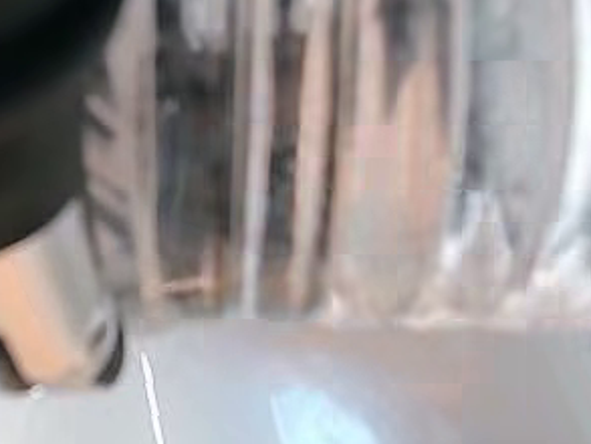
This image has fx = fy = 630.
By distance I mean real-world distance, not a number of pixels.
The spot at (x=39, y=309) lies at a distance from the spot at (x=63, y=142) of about 3 cm.
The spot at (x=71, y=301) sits 9 cm from the camera.
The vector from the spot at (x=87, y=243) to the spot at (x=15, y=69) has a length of 3 cm.
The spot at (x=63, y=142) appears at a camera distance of 6 cm.
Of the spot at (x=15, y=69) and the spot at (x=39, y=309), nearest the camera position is the spot at (x=15, y=69).
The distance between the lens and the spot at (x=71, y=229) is 8 cm.
